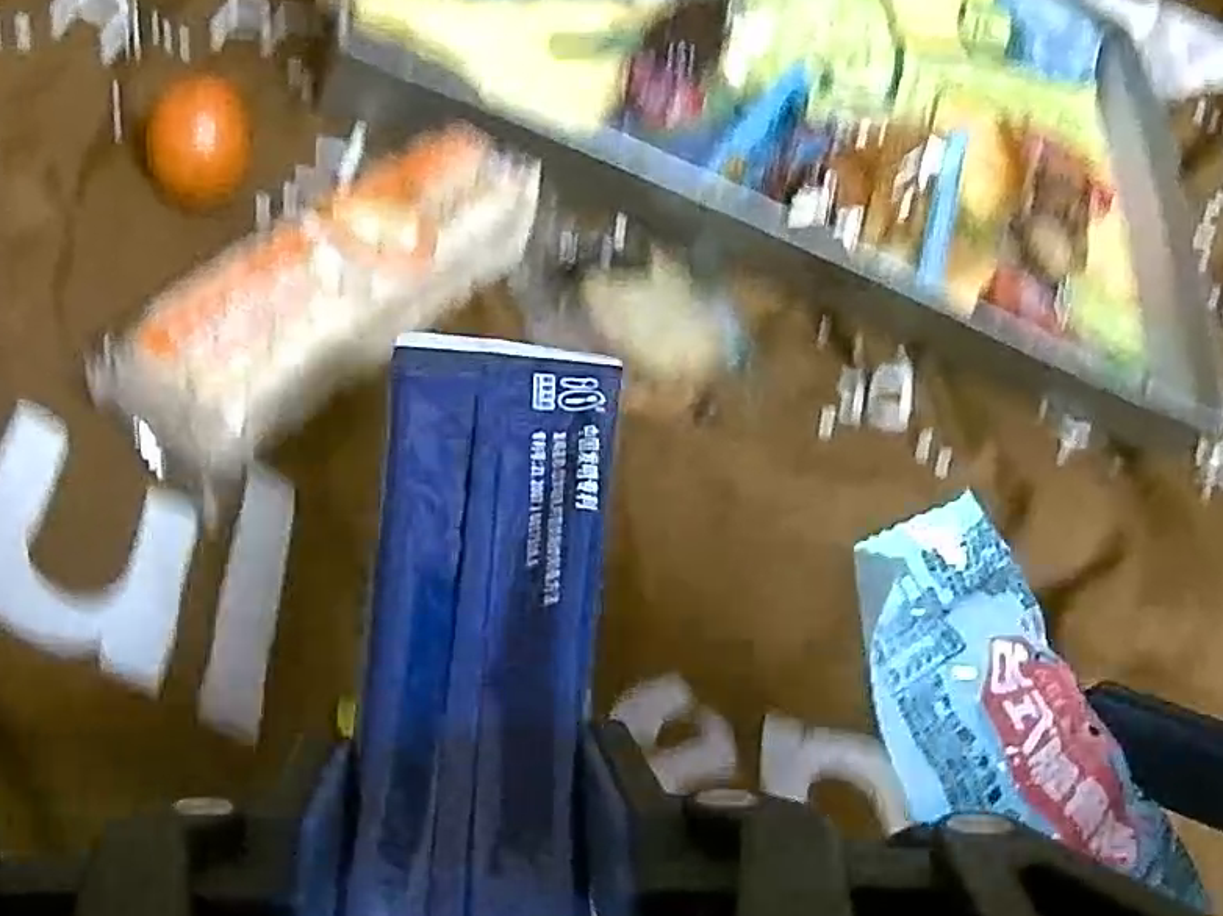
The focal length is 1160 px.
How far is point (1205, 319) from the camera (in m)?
0.404
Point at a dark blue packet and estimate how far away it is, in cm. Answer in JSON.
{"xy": [487, 579], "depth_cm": 15.1}
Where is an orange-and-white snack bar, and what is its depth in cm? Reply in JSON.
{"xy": [330, 297], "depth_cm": 26.5}
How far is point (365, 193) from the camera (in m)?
0.289
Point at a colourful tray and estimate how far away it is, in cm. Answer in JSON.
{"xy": [768, 47], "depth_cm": 42.1}
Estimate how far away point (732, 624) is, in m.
0.307
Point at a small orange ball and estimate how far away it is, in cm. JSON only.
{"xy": [197, 141], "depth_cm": 29.9}
